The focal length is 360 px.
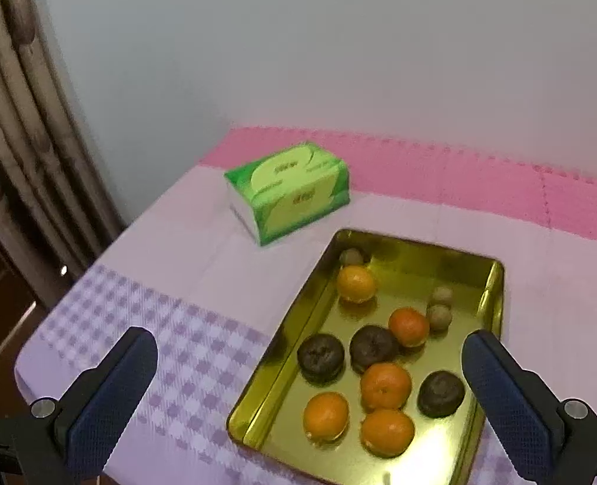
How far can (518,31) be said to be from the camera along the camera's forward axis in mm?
364

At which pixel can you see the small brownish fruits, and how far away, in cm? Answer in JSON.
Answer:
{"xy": [441, 307], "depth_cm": 31.3}

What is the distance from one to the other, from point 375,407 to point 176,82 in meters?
0.72

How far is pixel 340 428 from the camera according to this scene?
9.84 inches

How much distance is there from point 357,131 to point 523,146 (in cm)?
28.5

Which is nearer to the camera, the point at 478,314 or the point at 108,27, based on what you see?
the point at 478,314

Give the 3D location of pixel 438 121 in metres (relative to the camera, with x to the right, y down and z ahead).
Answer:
(0.221, -0.190, 0.520)

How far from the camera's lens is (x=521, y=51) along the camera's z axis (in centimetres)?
38.2

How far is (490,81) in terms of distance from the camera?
43.6 centimetres

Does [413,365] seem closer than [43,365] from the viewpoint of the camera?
Yes

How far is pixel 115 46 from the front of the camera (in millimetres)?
691

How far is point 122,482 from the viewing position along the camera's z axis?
0.796ft

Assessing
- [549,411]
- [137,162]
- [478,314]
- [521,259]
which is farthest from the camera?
[137,162]

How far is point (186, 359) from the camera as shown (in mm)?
332

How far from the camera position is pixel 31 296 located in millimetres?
1069

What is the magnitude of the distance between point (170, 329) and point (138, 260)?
0.444 feet

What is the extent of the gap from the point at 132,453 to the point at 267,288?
223 millimetres

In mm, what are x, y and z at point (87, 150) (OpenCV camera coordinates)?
(-707, -297, 1035)
